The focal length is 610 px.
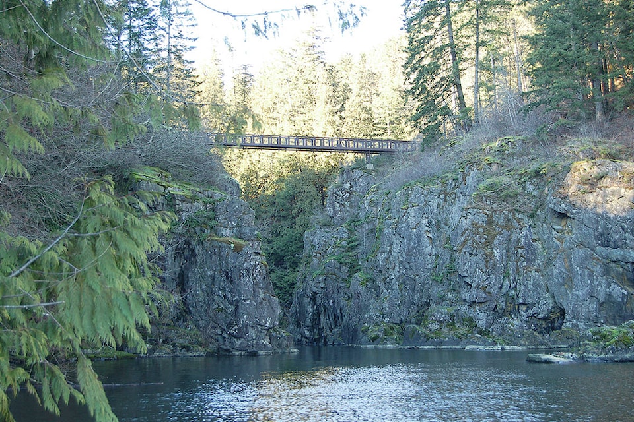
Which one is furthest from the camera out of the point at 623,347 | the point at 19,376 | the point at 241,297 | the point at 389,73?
the point at 389,73

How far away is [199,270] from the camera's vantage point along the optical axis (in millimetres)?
33000

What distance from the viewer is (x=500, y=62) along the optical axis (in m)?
50.6

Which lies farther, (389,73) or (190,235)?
(389,73)

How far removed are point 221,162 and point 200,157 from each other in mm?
3253

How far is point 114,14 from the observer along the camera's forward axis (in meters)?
8.24

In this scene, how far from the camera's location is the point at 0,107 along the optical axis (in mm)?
7117

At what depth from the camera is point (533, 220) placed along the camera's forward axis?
32875 mm

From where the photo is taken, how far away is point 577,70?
34.0 meters

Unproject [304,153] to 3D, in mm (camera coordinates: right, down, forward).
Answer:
(-1154, -5395, 57750)

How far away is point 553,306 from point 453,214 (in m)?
8.91

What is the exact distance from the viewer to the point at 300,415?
47.6 feet

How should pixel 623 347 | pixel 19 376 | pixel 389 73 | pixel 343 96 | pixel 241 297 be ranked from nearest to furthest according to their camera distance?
pixel 19 376 → pixel 623 347 → pixel 241 297 → pixel 343 96 → pixel 389 73

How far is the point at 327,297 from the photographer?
145ft

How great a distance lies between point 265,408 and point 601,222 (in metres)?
21.0

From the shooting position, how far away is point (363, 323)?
39375 millimetres

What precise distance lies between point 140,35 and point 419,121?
21.5m

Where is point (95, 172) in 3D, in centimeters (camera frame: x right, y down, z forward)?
(-1039, -181, 2869)

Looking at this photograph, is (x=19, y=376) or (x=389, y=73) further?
(x=389, y=73)

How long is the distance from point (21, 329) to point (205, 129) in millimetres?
29907

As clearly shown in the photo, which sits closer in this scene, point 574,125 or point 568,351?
point 568,351

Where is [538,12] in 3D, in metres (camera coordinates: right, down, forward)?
(14.69, -13.15, 40.53)

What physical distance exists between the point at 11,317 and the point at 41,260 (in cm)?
63
